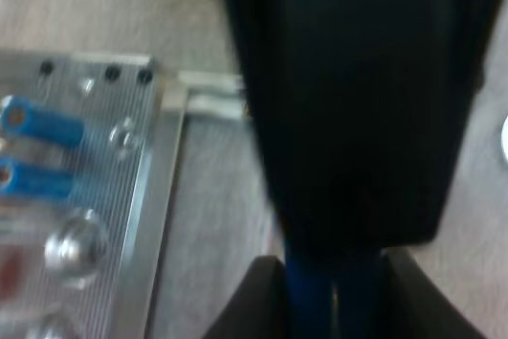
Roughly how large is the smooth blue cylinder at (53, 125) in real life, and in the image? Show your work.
Physical size: about 4.8 cm
Opposite edges: (3, 113), (83, 133)
Size in pixels = sqrt((83 - 3)^2 + (133 - 113)^2) = 82 px
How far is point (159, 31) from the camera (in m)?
0.419
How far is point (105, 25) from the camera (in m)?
0.430
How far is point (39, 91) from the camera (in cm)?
36.4
